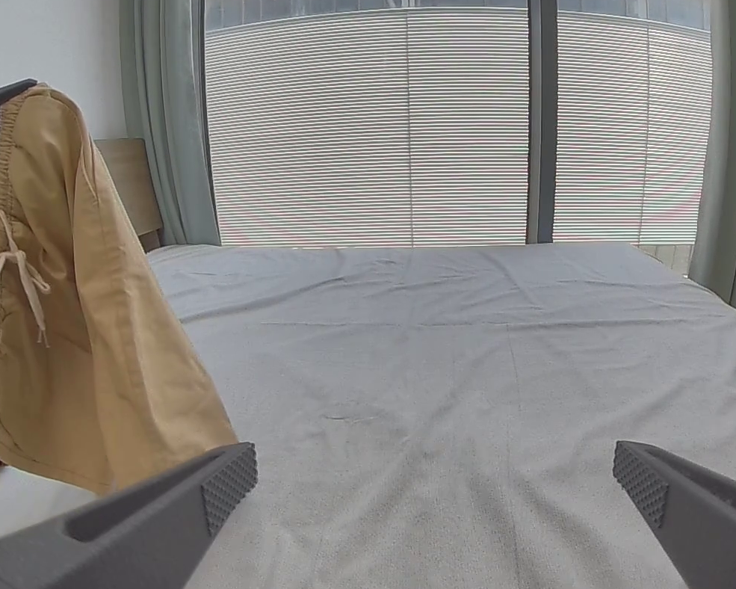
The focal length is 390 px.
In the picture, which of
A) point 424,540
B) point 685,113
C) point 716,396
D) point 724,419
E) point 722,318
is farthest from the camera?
point 685,113

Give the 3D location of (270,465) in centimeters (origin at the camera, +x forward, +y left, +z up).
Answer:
(50.0, 13.4, -22.6)

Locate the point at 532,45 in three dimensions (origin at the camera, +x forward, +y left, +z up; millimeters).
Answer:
(1201, -604, 944)

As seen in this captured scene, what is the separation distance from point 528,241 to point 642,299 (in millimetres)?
695

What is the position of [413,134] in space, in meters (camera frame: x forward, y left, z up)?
(1.449, -0.170, 0.631)

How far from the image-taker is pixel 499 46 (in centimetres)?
127.3

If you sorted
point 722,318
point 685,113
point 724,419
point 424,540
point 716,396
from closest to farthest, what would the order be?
point 424,540 < point 724,419 < point 716,396 < point 722,318 < point 685,113

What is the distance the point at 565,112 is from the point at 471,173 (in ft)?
1.47

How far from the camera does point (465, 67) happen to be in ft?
4.35

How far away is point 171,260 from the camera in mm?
1429

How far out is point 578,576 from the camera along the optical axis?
11.31 inches

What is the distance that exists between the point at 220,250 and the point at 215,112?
0.60 m

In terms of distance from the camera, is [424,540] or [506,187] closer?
[424,540]

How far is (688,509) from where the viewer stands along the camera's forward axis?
5.8cm

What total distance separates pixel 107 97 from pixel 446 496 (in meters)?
1.81

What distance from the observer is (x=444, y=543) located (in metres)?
0.36

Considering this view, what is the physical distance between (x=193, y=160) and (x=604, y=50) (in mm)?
1696

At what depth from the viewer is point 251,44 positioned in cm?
142.9

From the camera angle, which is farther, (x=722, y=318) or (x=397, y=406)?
(x=722, y=318)

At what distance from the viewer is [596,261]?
112.7 cm

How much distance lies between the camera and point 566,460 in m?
0.42

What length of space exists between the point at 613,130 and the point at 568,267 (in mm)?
651

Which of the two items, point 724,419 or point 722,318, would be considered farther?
point 722,318
